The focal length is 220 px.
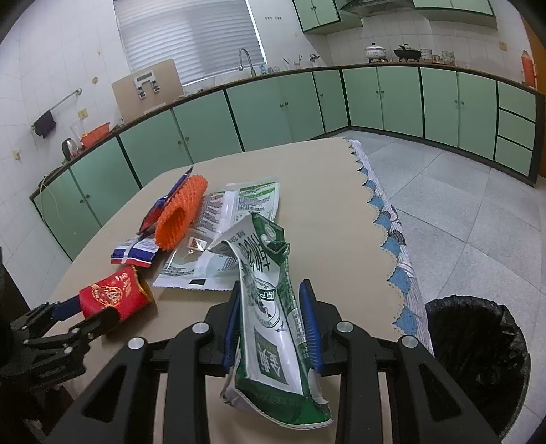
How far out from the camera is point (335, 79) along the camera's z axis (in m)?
1.953

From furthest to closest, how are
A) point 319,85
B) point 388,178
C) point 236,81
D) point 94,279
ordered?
1. point 319,85
2. point 236,81
3. point 388,178
4. point 94,279

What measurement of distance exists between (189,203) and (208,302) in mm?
115

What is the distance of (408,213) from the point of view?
940 mm

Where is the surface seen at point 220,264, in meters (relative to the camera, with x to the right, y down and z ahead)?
(-0.045, 0.036, 0.181)

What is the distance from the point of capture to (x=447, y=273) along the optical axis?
620 millimetres

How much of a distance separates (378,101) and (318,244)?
2274 mm

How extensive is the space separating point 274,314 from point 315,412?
5.3 centimetres

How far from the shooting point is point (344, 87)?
6.662 feet

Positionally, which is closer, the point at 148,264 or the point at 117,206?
the point at 148,264

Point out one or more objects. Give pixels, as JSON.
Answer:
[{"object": "black bag", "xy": [479, 358]}]

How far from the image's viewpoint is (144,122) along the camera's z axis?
1249 millimetres

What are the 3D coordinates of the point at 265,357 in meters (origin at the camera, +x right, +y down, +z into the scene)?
(-0.003, 0.054, 0.076)

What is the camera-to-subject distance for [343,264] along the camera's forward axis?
174 mm

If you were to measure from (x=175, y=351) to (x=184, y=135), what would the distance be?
66.09 inches

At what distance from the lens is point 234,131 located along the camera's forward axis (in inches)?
64.91

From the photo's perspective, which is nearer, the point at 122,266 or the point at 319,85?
the point at 122,266

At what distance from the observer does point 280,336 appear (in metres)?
0.091
